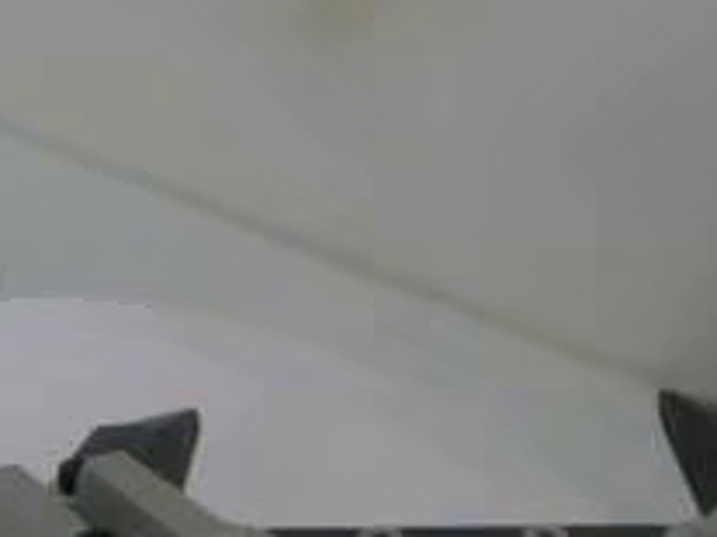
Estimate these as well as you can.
Query: Is the point at [258, 389] more in the foreground than the point at [254, 192]?
Result: yes
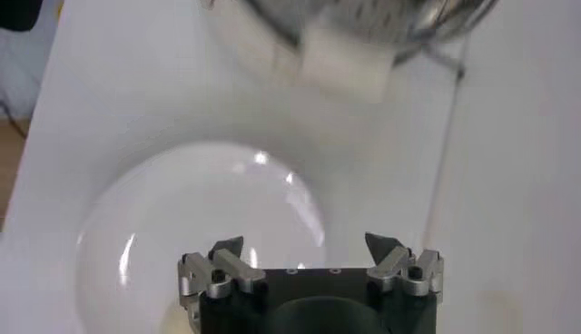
Query: Is the point at [342, 54] more in the foreground than the point at [191, 55]?
Result: yes
